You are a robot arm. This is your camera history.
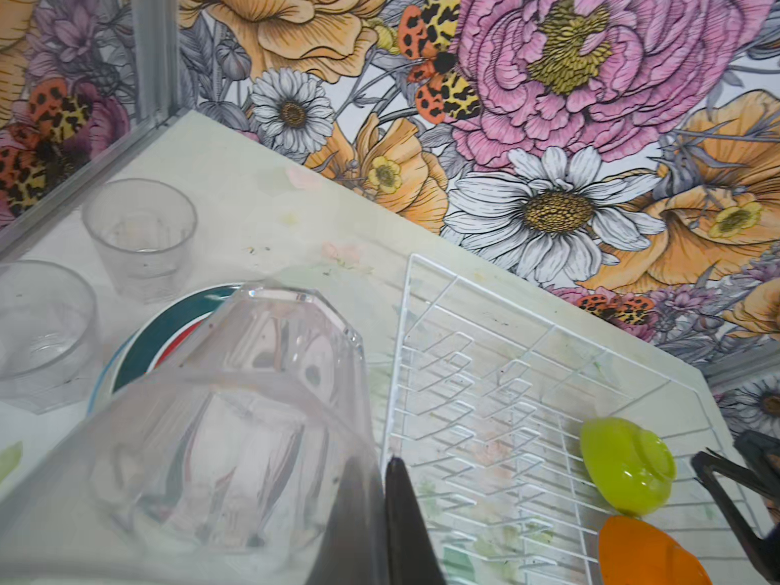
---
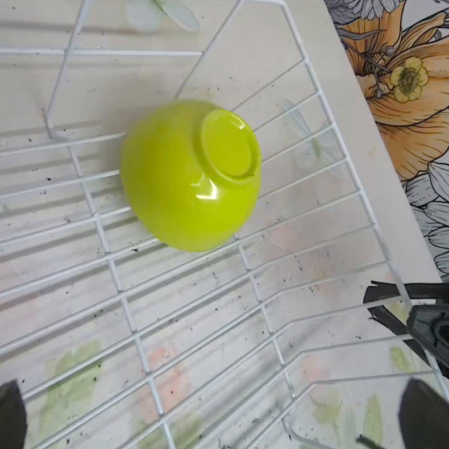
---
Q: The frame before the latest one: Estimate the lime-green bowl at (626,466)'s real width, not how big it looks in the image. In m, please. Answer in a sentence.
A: A grasp on the lime-green bowl at (626,466) requires a jaw opening of about 0.098 m.
